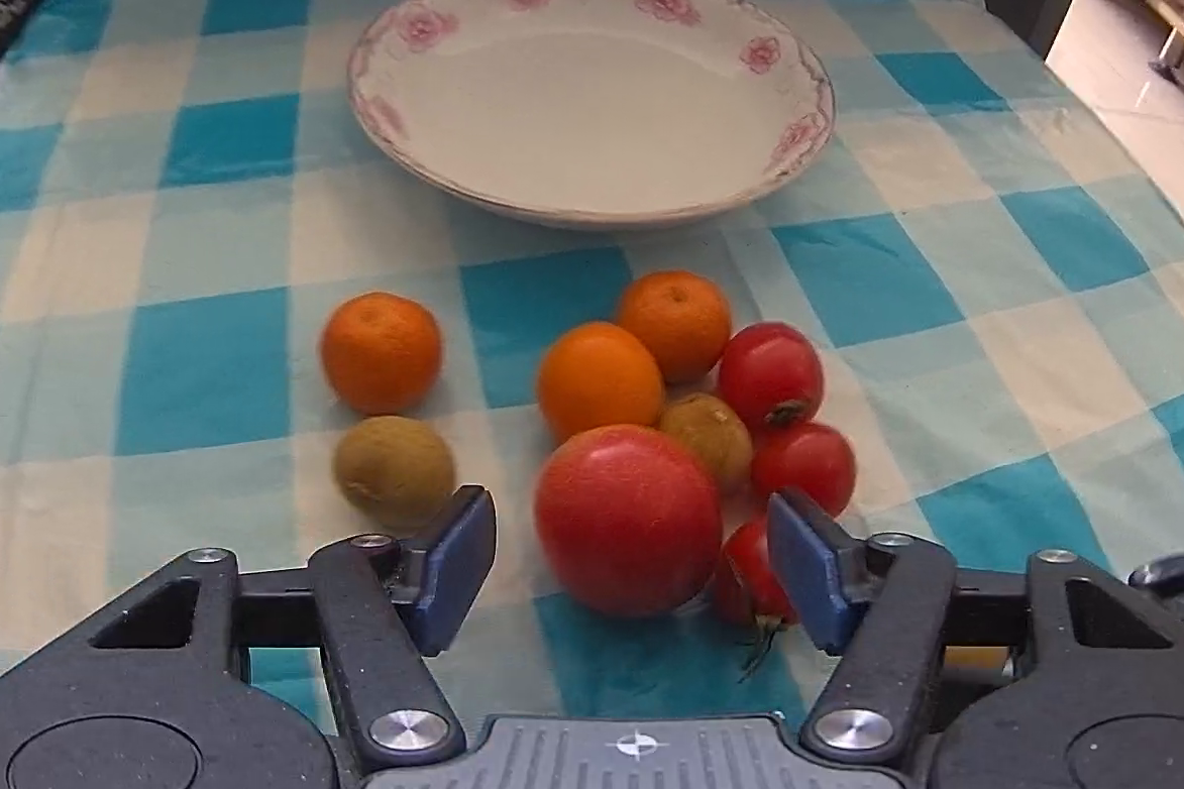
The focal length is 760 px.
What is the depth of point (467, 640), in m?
0.17
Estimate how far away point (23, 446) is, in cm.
17.0
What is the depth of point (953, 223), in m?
0.29
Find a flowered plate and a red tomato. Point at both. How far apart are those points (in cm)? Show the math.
Flowered plate: pixel (601, 95), depth ≈ 30.3 cm
Red tomato: pixel (629, 518), depth ≈ 14.5 cm
Gap in the image plane ≈ 13.6 cm
Depth gap = 30.3 − 14.5 = 15.8 cm
Distance = √(gap in the image plane² + depth gap²) = √(13.6² + 15.8²) = 20.8 cm
